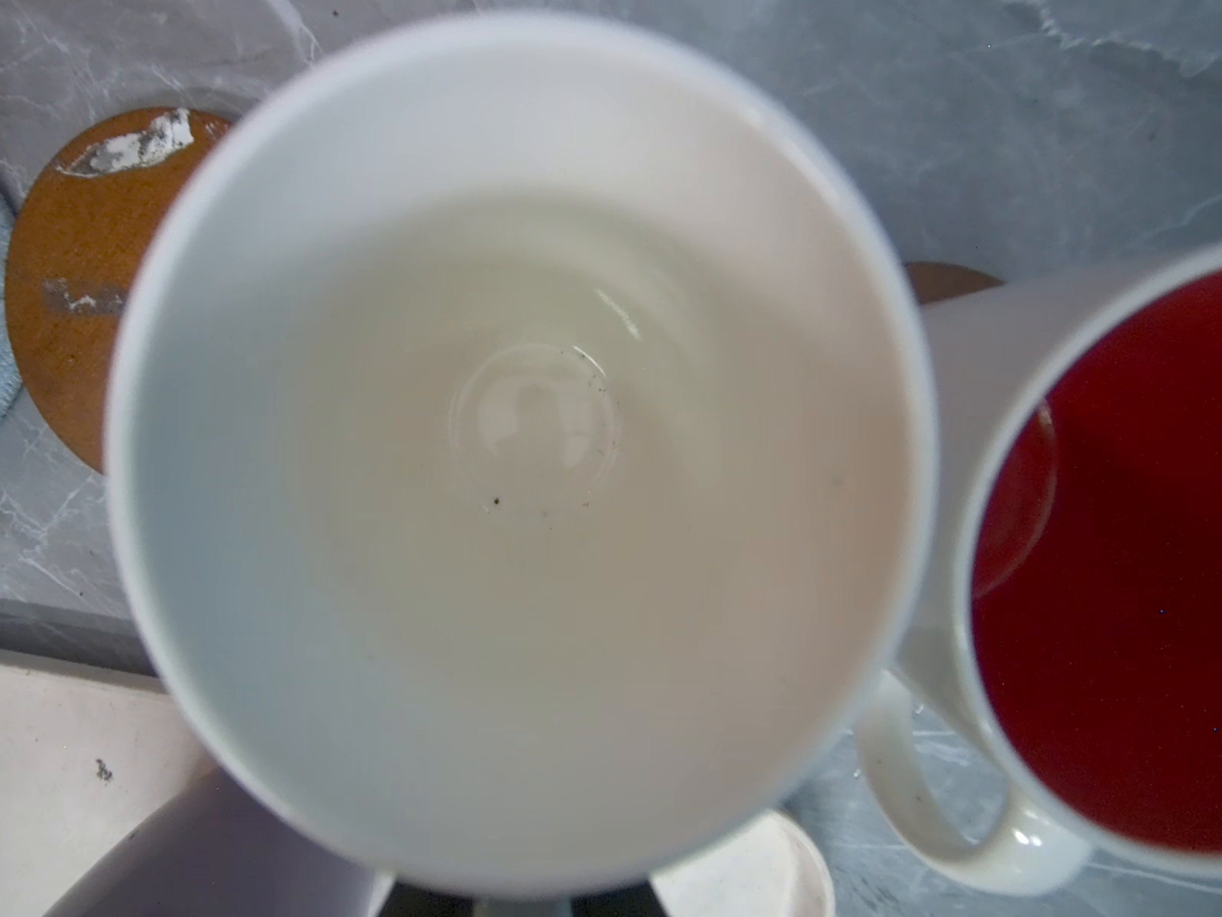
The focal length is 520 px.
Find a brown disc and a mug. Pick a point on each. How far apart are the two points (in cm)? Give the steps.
Brown disc: pixel (101, 196), depth: about 15.4 cm
Mug: pixel (1094, 644), depth: about 11.7 cm
Difference in the image plane: about 28.1 cm
Depth difference = 15.4 - 11.7 = 3.7 cm
Distance = sqrt(difference in the image plane^2 + depth difference^2) = sqrt(28.1^2 + 3.7^2) = 28.3 cm
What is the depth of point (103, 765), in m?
0.185
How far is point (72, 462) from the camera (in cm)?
17.6
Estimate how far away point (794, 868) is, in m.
0.171
